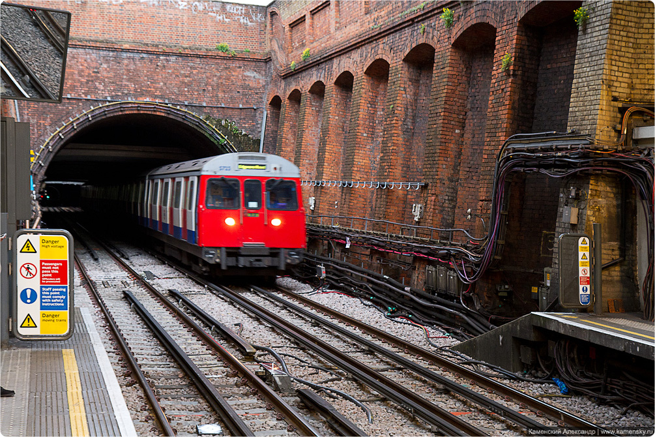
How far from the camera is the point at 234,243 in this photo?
14.6 meters

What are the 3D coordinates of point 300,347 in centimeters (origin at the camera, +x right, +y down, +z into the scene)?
(-40, 192, 951)

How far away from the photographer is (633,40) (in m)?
9.72

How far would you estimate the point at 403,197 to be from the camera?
631 inches

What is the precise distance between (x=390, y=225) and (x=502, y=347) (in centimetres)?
751

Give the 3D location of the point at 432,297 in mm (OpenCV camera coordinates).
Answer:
(1909, 1440, 11680)

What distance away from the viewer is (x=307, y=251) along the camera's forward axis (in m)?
18.5

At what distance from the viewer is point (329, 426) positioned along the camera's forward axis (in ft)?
21.0

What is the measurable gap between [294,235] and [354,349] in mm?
5685

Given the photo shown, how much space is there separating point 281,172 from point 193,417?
912 cm

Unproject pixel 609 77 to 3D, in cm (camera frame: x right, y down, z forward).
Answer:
(422, -211, 962)

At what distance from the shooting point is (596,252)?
849 centimetres

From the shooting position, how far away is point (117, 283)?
1561 cm

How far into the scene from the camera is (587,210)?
9344mm

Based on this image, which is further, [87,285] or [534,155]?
[87,285]

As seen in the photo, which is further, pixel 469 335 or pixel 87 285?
pixel 87 285

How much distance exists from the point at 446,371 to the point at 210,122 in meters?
18.0

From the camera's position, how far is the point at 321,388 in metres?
7.40

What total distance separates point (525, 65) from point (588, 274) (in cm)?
533

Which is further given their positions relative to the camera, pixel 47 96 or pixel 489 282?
pixel 489 282

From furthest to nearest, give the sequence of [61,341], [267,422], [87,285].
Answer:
1. [87,285]
2. [61,341]
3. [267,422]

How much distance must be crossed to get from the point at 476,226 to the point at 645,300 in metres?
4.65

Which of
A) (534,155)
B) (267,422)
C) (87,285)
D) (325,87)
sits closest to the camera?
(267,422)
